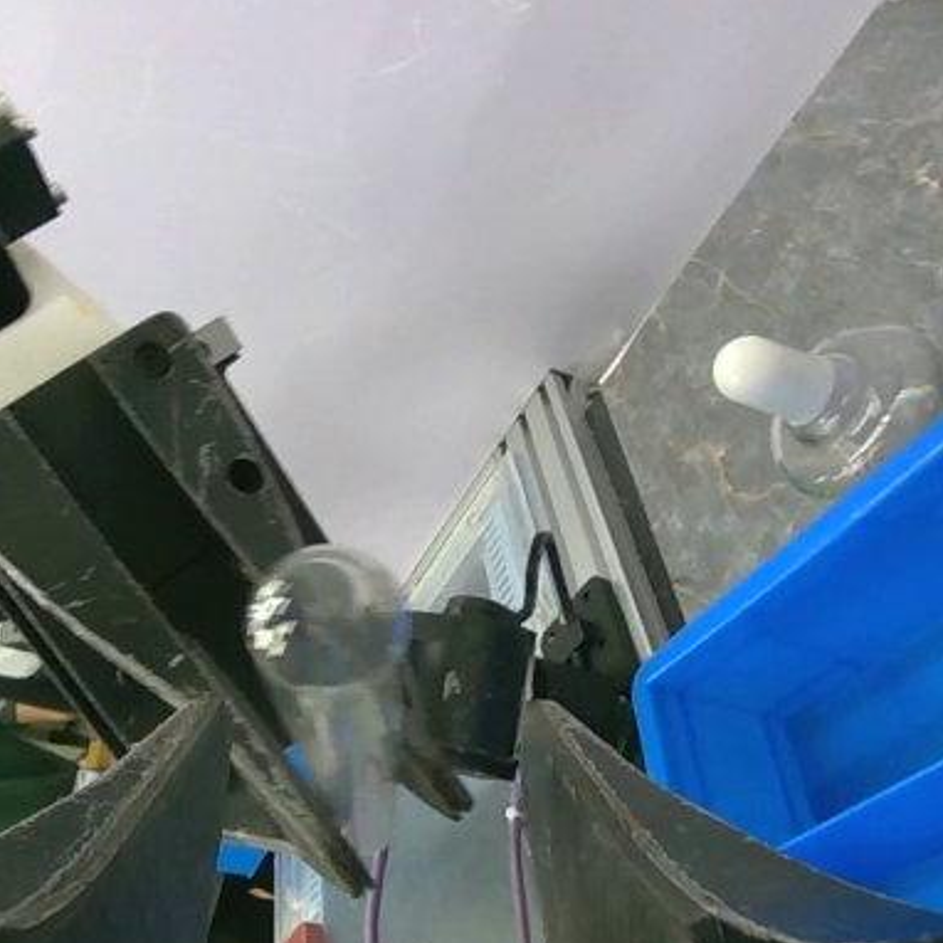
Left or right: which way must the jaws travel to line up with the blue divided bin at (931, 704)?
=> Right.
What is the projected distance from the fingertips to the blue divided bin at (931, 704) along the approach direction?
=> 12.6 cm.
